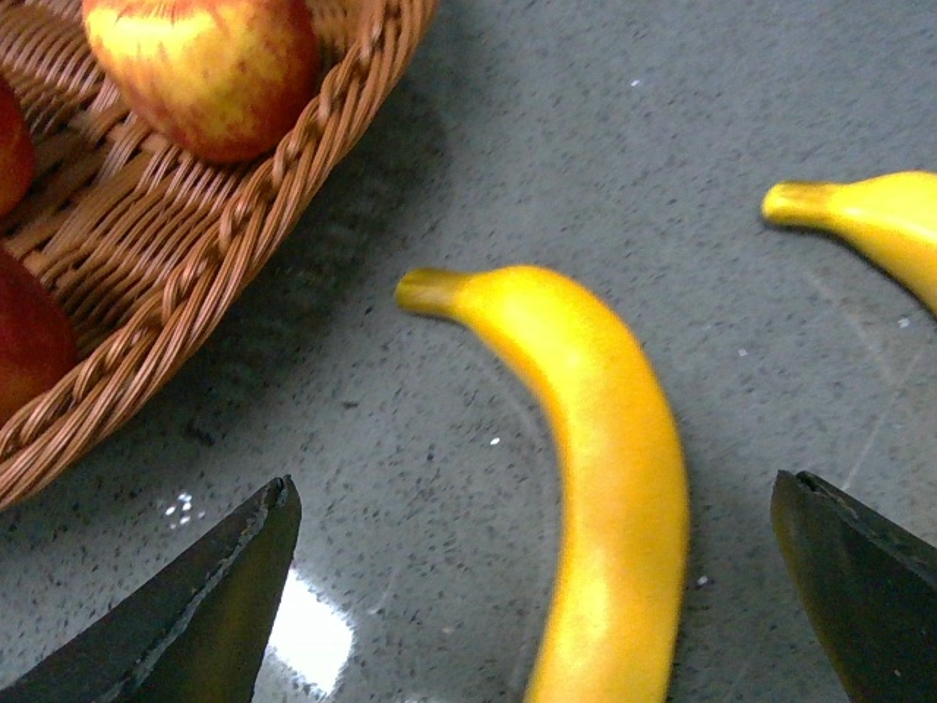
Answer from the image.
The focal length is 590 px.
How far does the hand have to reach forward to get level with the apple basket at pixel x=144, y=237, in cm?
12.4
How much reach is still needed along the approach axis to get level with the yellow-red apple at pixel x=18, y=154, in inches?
5.0
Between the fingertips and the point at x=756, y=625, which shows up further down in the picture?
The point at x=756, y=625
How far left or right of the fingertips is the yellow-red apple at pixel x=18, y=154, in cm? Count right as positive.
-16.1
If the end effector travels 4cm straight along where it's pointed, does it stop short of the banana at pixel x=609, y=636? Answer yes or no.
No
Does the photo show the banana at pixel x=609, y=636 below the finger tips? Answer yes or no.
Yes
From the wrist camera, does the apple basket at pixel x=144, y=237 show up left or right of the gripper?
left
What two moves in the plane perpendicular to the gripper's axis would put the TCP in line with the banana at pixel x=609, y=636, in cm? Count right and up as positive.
(2.8, -6.6)
